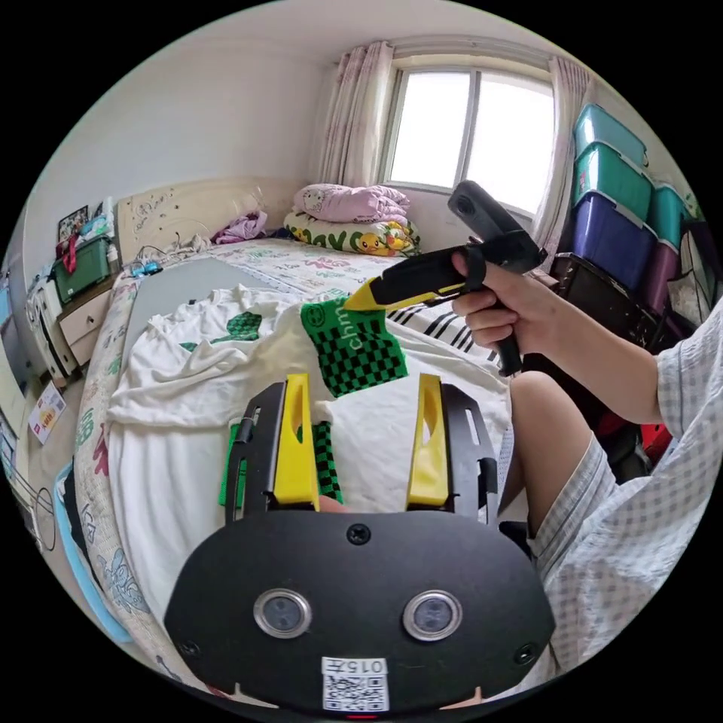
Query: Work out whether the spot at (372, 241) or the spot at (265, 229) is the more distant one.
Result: spot at (265, 229)
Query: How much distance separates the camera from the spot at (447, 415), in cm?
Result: 8.9
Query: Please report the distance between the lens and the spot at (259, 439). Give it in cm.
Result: 7.7
